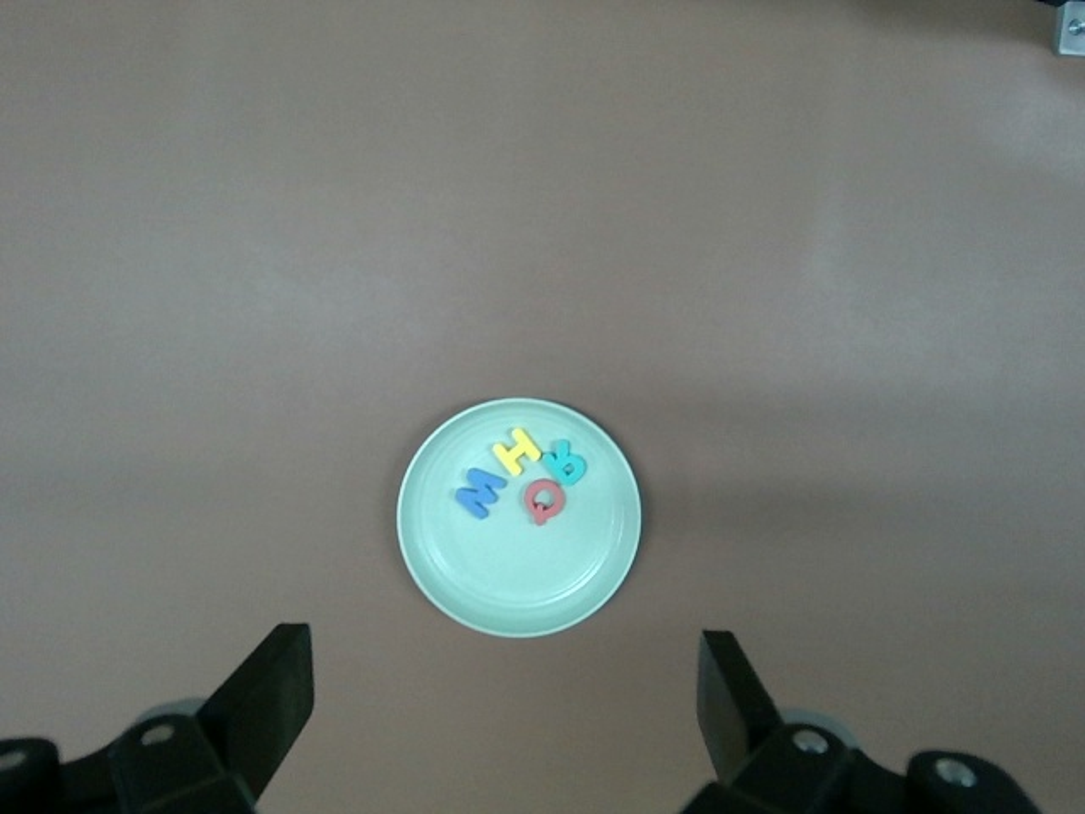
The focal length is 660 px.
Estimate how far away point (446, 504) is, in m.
0.555
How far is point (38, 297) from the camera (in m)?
0.533
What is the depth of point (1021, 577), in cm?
58.4
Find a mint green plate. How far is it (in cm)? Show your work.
Position in the image: (506, 575)
Opposite edges: (397, 518), (639, 518)
Span in pixels = 639 − 397 = 242 px
True span ≈ 19.9 cm
Depth = focal length × true span / span in pixels = 660 × 19.9 / 242 = 54.3 cm
